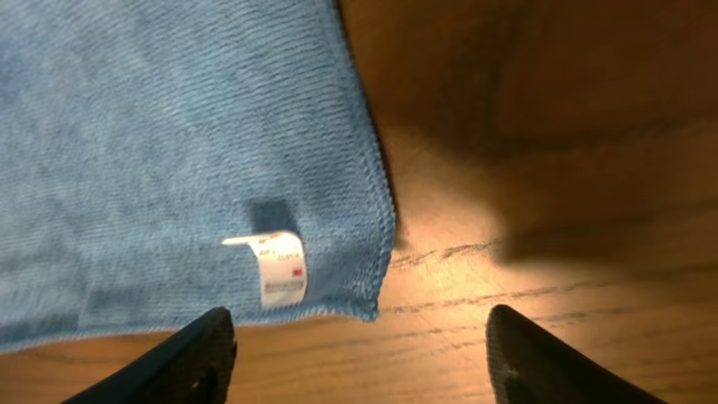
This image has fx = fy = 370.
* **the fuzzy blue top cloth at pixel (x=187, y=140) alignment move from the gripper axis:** left by 6.2 cm and up by 3.5 cm
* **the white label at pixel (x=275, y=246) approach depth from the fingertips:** 4.0 cm
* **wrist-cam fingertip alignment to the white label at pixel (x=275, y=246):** left by 2.9 cm and up by 0.2 cm
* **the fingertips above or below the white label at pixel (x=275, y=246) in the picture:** below
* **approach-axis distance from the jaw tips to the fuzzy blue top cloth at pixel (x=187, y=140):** 5.9 cm
